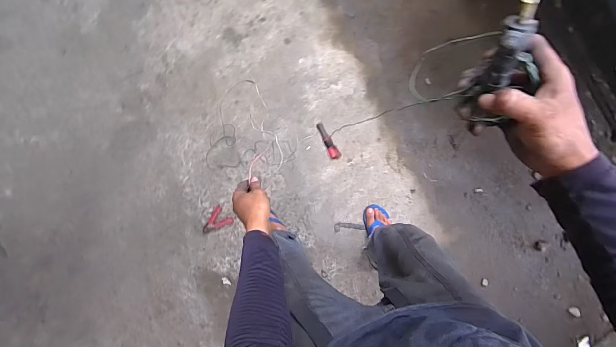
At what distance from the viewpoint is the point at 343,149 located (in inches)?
53.15

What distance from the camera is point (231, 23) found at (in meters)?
1.31

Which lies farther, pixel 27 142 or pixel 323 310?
pixel 27 142

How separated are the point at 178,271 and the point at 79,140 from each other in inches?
25.01

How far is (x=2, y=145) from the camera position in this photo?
1281mm

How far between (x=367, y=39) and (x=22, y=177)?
1444 mm

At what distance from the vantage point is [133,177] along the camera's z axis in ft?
4.25

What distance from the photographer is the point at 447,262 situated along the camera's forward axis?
0.76 meters

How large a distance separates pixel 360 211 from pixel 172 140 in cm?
79.6

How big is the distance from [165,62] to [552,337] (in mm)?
1944

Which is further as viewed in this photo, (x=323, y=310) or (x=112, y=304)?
(x=112, y=304)

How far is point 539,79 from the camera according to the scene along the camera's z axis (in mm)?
337

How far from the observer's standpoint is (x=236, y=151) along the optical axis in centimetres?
132.3

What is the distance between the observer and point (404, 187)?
1.38 m

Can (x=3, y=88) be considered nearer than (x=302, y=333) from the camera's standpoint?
No

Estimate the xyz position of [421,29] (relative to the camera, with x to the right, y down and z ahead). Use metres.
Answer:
(0.450, -0.570, 1.329)

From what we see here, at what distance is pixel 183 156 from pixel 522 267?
1.50 m

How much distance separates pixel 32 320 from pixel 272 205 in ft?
3.45

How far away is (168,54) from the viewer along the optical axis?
1.29m

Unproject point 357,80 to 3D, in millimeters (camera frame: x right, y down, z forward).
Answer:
(196, -370, 1339)

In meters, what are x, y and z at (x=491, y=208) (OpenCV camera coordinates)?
(0.770, 0.145, 1.406)
